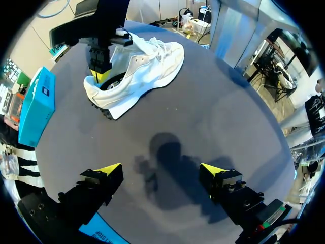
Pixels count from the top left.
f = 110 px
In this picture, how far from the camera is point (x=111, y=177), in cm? 7.3 centimeters
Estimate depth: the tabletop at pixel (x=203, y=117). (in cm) 24.4 centimeters
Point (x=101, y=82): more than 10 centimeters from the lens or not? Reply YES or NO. YES
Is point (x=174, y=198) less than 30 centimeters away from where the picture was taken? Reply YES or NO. YES
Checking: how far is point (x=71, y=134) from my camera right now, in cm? 25.8 centimeters
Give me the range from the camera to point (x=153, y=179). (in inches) 8.4 inches
